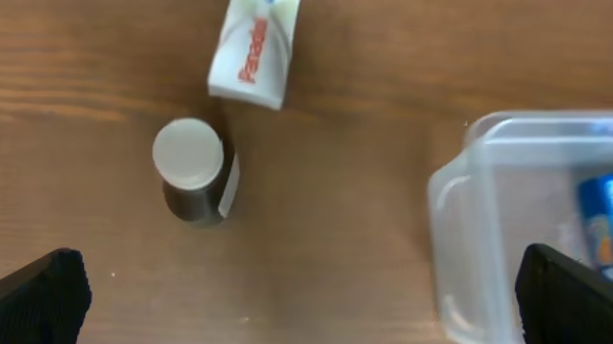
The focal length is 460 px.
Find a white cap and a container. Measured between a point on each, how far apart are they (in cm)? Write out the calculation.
White cap: at (186, 150), depth ≈ 19.9 cm
Container: at (529, 213), depth ≈ 31.3 cm
Offset in the image plane ≈ 21.7 cm
Depth offset = 31.3 − 19.9 = 11.4 cm
Total distance = √(offset in the image plane² + depth offset²) = √(21.7² + 11.4²) = 24.5 cm
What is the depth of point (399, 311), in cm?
28.8
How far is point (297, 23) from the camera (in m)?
0.351
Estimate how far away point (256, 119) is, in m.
0.323
